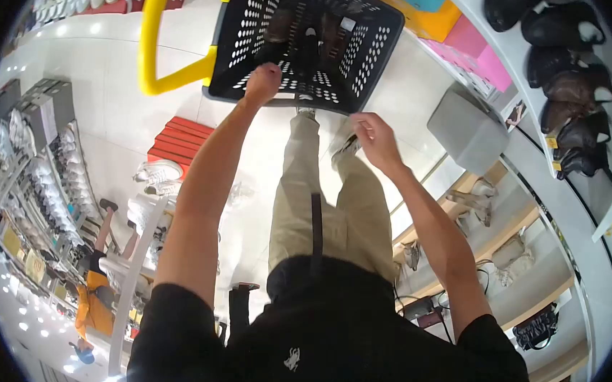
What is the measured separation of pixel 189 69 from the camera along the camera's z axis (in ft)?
1.055

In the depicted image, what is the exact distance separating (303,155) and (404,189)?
1.241ft

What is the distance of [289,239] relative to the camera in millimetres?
523

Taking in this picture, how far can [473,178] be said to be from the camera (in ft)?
3.497

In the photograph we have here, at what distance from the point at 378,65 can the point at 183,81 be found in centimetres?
52.7

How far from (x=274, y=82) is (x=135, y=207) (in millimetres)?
998

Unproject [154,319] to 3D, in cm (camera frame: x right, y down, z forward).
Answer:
(-17.5, 14.7, 17.5)

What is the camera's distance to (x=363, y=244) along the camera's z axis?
1.836ft

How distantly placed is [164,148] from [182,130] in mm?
192

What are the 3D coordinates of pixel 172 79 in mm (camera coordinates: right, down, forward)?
(-226, -185, 284)

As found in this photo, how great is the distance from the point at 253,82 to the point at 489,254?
53.88 inches

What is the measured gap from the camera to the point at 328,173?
1146 millimetres

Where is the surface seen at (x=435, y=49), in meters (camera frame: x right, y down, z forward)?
(0.587, -0.648, 0.716)

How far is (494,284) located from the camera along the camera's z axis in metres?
0.872

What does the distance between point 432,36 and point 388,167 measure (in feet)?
2.204

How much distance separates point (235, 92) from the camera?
0.527 meters

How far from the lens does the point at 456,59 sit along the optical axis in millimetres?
621

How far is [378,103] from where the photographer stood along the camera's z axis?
1218mm
